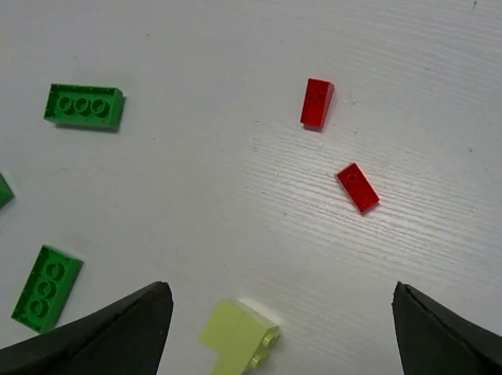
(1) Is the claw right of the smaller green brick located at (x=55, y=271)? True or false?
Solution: true
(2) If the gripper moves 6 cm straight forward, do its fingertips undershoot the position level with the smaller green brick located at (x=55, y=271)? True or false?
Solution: true
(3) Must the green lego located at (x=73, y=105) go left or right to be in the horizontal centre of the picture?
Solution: right
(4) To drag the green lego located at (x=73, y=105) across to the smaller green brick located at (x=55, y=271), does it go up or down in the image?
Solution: down
